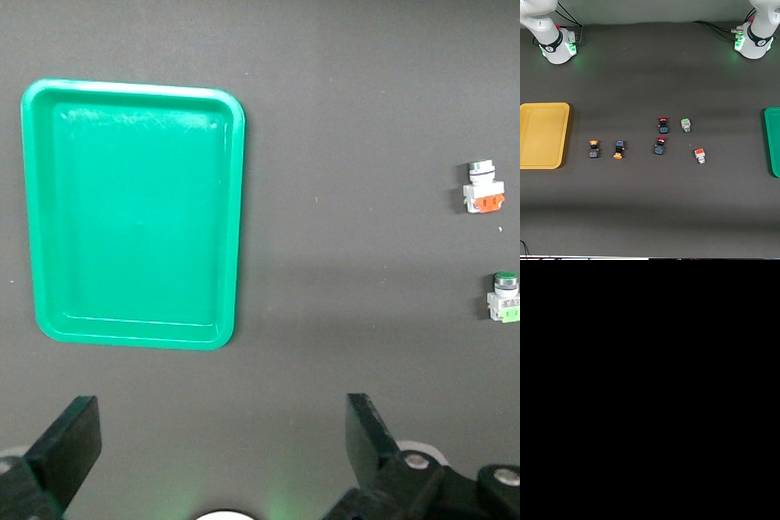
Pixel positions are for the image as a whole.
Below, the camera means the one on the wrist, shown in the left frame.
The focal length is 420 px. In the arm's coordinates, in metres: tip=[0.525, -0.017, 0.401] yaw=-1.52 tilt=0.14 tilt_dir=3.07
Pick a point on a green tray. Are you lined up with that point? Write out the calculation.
Green tray: pixel (133, 215)
Where the gripper would land: (247, 242)
Offset right in the image ≈ -0.148 m
Offset up in the image ≈ 0.039 m
Image right, in the arm's axes = (cos(yaw), sin(yaw)) = (cos(-1.52), sin(-1.52)) = (0.051, -0.999)
Image up, in the arm's axes = (-sin(yaw), cos(yaw)) = (0.999, 0.051)
Move = offset right · image right + offset up · image up = -0.148 · (0.051, -0.999) + 0.039 · (0.999, 0.051) = (0.031, 0.150) m
Goal = tip + move = (0.525, -0.017) + (0.031, 0.150) = (0.556, 0.133) m
Distance to move = √(0.031² + 0.150²) = 0.153 m
Lined up (within 0.02 m)? 0.153 ≥ 0.02, so no
